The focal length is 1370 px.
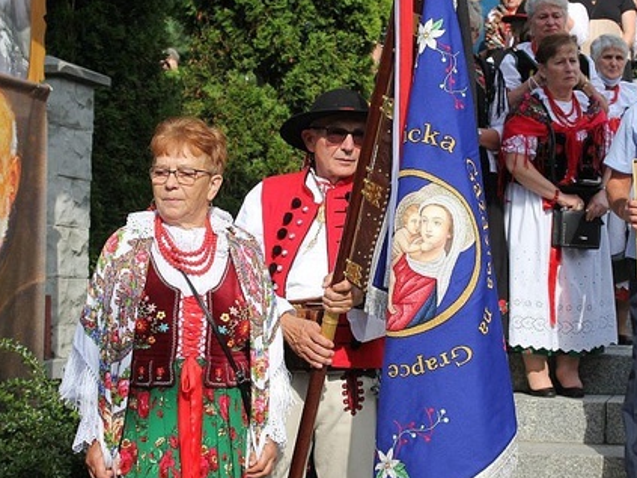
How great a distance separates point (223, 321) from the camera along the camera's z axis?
4387 millimetres

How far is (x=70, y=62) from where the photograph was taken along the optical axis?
26.1 feet

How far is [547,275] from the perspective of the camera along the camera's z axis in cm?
720

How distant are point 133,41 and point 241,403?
14.9 ft

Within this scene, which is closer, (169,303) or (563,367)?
(169,303)

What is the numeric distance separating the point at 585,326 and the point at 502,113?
1300 millimetres

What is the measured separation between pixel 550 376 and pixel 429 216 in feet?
10.2

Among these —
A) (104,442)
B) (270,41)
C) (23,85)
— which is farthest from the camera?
(270,41)

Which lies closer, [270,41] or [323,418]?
[323,418]

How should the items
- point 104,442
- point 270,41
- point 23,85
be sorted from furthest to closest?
1. point 270,41
2. point 23,85
3. point 104,442

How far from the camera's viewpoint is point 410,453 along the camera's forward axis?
4304 millimetres

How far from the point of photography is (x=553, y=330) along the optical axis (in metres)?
7.11

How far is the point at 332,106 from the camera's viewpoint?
16.0 ft

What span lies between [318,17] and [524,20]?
1.86 m

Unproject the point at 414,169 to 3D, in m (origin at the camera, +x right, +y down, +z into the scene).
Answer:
(0.31, -0.22, 4.40)

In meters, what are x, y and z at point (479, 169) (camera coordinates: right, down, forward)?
(0.53, -0.23, 4.53)

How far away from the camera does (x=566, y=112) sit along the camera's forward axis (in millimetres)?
7218

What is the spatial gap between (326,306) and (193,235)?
0.49m

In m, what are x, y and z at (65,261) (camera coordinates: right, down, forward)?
(-1.35, 0.12, 7.43)

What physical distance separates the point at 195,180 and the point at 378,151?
61 centimetres

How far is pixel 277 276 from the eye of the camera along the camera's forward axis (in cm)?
478

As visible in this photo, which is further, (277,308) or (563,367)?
(563,367)

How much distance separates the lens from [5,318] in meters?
6.36
